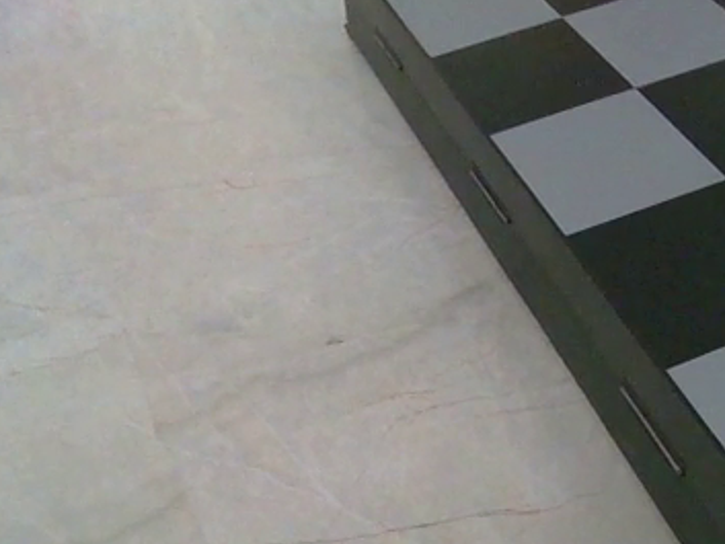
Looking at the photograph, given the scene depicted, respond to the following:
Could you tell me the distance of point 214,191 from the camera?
26.8cm

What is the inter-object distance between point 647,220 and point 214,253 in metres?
0.130

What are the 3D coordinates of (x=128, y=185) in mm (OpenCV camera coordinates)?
(-76, -27, 277)

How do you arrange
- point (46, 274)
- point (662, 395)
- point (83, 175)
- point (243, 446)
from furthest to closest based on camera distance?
1. point (83, 175)
2. point (46, 274)
3. point (243, 446)
4. point (662, 395)

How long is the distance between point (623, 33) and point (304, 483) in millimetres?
147

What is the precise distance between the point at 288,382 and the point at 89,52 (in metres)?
0.201

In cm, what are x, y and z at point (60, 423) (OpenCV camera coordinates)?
(-7.7, 3.9, 21.0)

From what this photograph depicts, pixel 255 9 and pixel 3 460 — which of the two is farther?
pixel 255 9

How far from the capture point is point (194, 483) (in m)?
0.190

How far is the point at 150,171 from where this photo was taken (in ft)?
0.920

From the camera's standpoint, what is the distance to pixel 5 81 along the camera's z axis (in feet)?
1.110

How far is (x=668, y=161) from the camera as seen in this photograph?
0.183 m

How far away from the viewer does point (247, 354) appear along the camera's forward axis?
216mm

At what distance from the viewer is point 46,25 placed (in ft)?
1.202

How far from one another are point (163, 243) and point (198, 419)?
0.070 m

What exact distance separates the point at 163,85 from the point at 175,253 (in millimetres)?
96

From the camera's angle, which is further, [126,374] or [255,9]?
[255,9]

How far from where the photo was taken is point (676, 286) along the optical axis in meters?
0.156

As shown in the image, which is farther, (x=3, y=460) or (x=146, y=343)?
(x=146, y=343)

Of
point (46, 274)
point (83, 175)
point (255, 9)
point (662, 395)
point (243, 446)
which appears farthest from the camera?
point (255, 9)

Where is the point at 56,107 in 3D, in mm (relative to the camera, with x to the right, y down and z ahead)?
(-113, -60, 318)

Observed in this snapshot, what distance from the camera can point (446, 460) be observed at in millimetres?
183

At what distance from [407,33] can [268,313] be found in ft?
0.295
